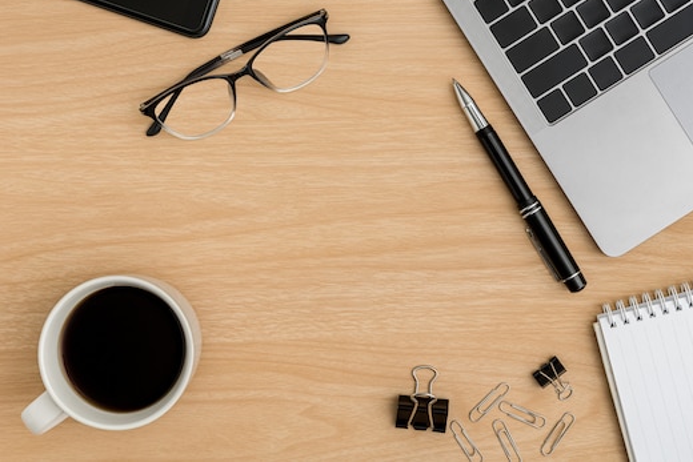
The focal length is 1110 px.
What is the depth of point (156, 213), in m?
0.687
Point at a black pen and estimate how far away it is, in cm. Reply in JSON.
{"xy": [524, 197], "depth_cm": 68.2}
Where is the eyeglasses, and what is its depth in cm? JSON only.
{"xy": [267, 68], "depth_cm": 69.1}
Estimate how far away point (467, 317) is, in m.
0.692
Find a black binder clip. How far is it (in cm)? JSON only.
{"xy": [423, 406], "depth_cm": 68.5}
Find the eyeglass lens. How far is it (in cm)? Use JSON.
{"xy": [292, 59], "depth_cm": 69.1}
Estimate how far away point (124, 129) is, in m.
0.688
